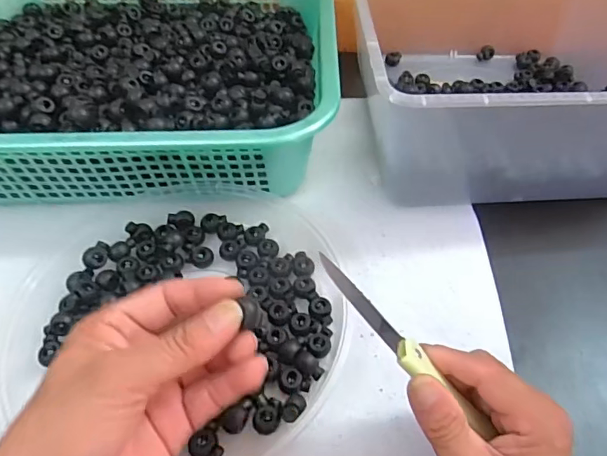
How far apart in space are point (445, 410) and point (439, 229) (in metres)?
0.197

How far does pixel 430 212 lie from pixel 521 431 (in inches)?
8.74

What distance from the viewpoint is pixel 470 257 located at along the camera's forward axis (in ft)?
1.343

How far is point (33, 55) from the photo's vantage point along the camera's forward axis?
0.511 metres

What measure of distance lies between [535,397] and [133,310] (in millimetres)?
219

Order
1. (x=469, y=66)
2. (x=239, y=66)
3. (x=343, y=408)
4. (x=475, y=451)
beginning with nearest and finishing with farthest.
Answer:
(x=475, y=451) → (x=343, y=408) → (x=239, y=66) → (x=469, y=66)

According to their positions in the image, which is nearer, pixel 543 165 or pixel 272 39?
pixel 543 165

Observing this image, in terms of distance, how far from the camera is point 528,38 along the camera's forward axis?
0.584 m

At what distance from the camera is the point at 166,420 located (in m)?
0.275

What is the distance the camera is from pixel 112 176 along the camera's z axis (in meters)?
0.430

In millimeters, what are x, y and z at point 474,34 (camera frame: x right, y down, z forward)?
(212, -239, 589)

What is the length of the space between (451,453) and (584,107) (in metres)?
0.246

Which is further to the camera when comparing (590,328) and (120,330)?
(590,328)

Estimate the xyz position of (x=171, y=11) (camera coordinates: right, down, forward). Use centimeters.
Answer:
(-14.6, -24.1, 56.0)

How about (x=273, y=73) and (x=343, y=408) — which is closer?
(x=343, y=408)

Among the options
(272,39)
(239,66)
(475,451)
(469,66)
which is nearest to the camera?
(475,451)

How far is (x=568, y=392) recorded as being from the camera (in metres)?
0.356

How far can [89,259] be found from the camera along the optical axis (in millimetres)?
415

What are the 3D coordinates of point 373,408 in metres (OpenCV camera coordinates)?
(0.049, 0.123, 0.350)

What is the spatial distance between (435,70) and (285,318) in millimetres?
361

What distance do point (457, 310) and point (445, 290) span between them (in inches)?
0.74

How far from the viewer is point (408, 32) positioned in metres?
0.588

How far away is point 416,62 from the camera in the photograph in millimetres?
589
